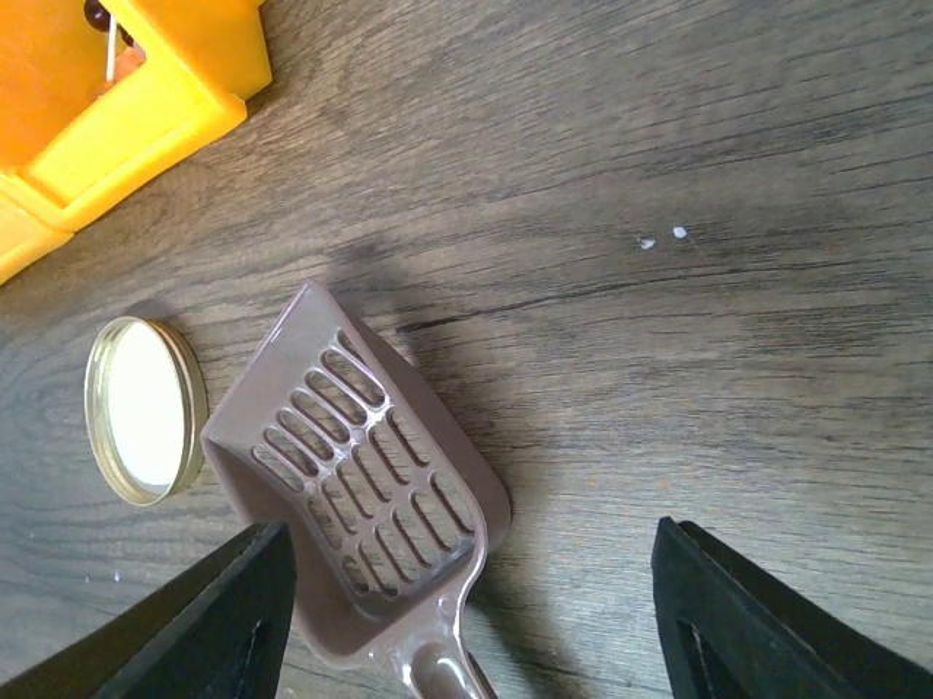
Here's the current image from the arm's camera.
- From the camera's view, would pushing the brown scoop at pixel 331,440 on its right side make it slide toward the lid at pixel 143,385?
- Yes.
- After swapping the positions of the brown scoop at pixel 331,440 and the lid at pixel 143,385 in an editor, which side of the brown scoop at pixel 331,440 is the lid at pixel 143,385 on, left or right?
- Right.
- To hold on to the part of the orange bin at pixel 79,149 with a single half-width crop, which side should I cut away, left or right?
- Right.
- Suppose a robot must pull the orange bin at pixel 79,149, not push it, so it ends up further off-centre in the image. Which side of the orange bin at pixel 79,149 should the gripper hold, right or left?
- Left.
